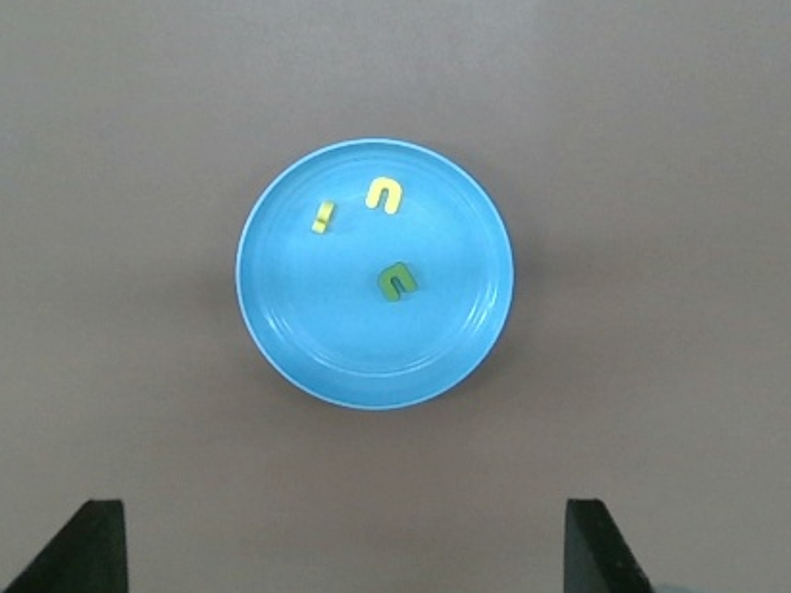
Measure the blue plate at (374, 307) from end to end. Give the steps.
Physical size ~ 19.7 cm
Endpoints: (278, 177), (471, 370)
Size in pixels = sqrt((471 - 278)**2 + (370 - 177)**2) = 273 px
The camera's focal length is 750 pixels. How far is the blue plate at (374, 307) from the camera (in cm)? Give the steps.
Depth = focal length * physical size / size in pixels = 750 * 19.7 / 273 = 54.1 cm
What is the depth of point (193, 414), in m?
0.575
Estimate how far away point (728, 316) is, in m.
0.562
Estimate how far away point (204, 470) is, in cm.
58.2
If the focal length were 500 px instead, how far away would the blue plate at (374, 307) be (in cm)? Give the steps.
Depth = focal length * physical size / size in pixels = 500 * 19.7 / 273 = 36.1 cm
